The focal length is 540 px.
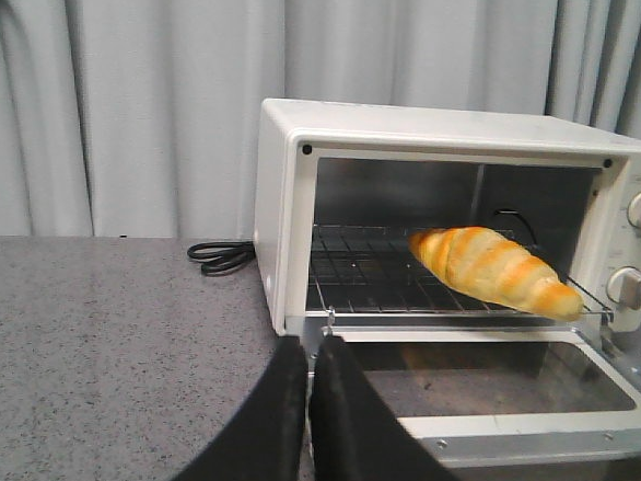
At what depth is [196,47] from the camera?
649 mm

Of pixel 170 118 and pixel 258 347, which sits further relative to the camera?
pixel 170 118

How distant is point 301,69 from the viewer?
701 millimetres

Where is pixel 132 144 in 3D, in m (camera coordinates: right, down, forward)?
(-0.233, -0.119, 0.664)

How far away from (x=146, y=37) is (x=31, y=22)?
123 mm

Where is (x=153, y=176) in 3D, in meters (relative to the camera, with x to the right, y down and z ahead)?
(-0.213, -0.081, 0.685)

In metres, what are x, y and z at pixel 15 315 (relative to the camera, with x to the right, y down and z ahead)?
(-0.285, 0.069, 0.508)

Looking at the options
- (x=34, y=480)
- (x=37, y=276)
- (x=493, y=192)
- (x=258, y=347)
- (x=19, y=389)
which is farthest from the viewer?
(x=493, y=192)

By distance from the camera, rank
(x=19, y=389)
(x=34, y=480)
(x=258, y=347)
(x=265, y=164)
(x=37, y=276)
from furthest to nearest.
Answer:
1. (x=37, y=276)
2. (x=265, y=164)
3. (x=258, y=347)
4. (x=19, y=389)
5. (x=34, y=480)

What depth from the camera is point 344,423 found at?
0.080 metres

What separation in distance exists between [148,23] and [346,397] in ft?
2.067

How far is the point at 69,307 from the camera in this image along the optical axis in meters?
0.530

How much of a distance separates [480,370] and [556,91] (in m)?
0.465

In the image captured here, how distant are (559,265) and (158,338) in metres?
0.393

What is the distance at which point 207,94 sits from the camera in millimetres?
673

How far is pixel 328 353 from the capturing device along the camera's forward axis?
10.3cm

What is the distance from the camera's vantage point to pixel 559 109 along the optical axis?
768mm

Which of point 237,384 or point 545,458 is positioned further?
point 237,384

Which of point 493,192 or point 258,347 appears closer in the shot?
point 258,347

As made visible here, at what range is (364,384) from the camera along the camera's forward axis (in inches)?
3.63

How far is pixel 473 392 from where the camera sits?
0.460 metres

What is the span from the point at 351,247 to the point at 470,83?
0.289m

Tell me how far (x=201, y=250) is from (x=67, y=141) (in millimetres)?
205
